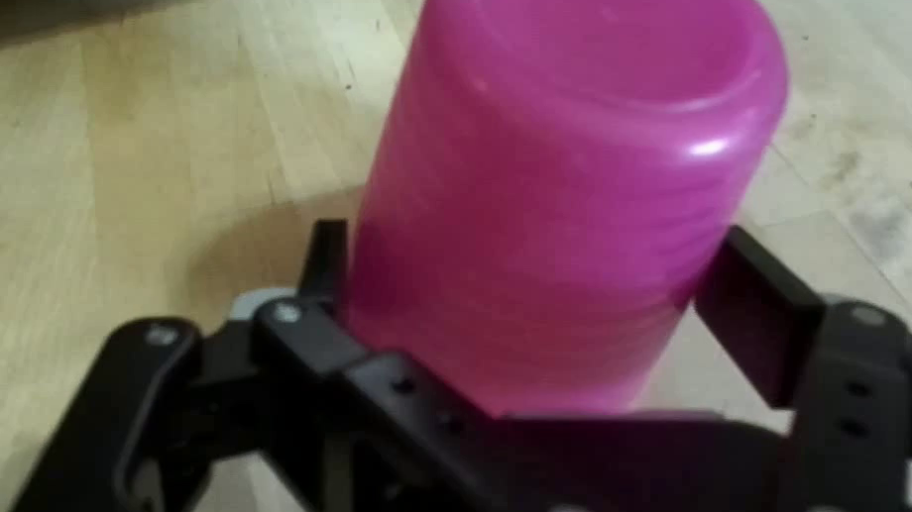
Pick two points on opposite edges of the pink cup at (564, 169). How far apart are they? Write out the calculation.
Physical size ~ 6.0 cm
Edges: (397, 90), (719, 244)
Size in pixels = sqrt((719 - 397)**2 + (244 - 90)**2) = 357 px
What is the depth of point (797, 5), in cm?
25.9
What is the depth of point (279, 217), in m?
0.185
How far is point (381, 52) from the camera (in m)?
0.227
